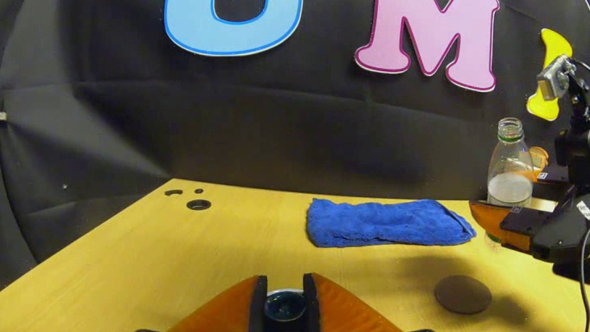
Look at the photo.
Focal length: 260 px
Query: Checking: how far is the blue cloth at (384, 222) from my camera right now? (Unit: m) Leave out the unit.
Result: 0.46
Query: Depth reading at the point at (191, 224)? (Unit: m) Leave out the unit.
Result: 0.46
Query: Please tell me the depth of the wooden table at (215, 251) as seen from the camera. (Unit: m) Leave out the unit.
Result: 0.38
